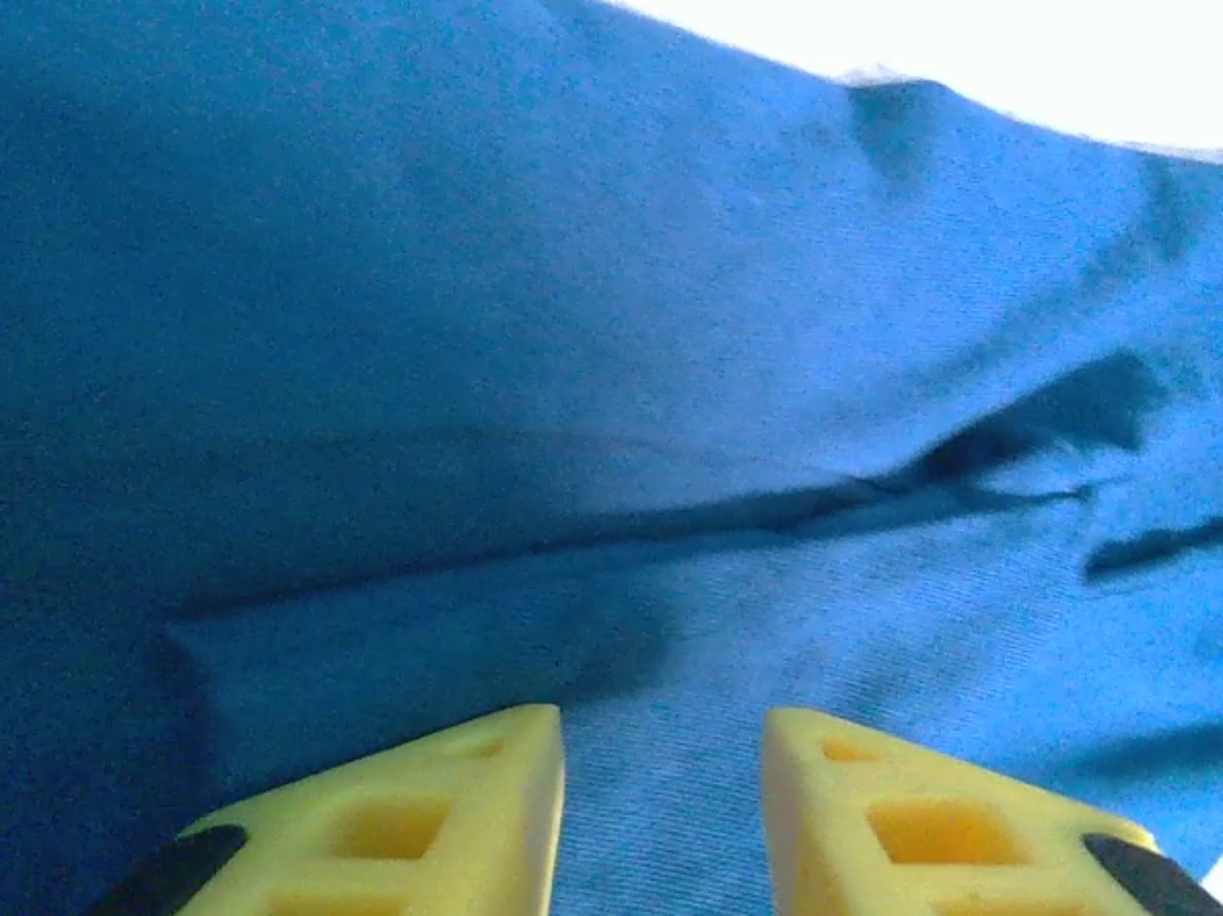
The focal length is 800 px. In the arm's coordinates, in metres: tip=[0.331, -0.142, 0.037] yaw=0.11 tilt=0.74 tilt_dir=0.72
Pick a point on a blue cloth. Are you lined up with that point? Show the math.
Blue cloth: at (482, 342)
Going straight down, the gripper lands at: (629, 729)
Error right in the picture ≈ -0.019 m
Error up in the picture ≈ 0.046 m
Picture right, in the arm's axes = (cos(yaw), sin(yaw)) = (cos(0.11), sin(0.11)) = (0.994, 0.110)
Picture up, in the arm's axes = (-sin(yaw), cos(yaw)) = (-0.110, 0.994)
Move = error right × picture right + error up × picture up = -0.019 × (0.994, 0.110) + 0.046 × (-0.110, 0.994) = (-0.024, 0.044) m
New position = tip + move = (0.331, -0.142) + (-0.024, 0.044) = (0.307, -0.098) m
Length of the move = √((-0.024)² + 0.044²) = 0.050 m
Lined up (within 0.02 m)? 0.050 ≥ 0.02, so no
